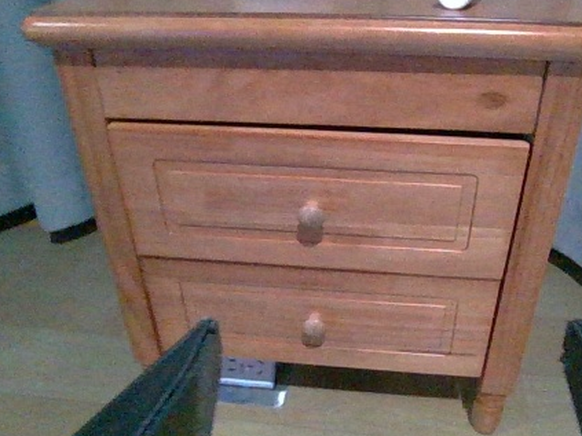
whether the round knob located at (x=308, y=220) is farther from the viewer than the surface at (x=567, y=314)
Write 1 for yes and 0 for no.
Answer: 0
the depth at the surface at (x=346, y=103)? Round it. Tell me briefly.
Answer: Close to 18 inches.
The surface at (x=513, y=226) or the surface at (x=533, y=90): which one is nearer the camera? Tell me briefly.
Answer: the surface at (x=533, y=90)
